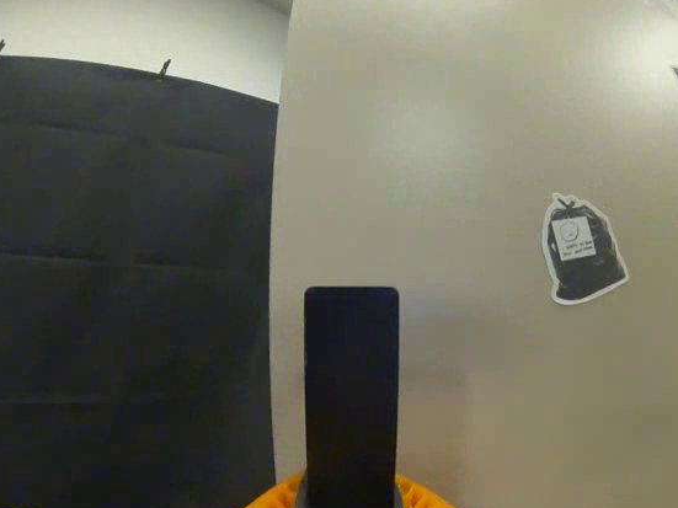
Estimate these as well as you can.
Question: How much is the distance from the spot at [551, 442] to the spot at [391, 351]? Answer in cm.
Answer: About 8 centimeters apart.

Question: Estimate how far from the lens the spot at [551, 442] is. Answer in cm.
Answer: Roughly 12 centimeters.

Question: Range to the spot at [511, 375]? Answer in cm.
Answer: Estimated at 14 centimeters.

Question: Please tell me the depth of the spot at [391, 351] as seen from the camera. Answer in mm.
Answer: 126 millimeters.

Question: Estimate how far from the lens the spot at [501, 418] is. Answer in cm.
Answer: Maybe 14 centimeters.

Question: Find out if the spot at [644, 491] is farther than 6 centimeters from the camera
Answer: Yes

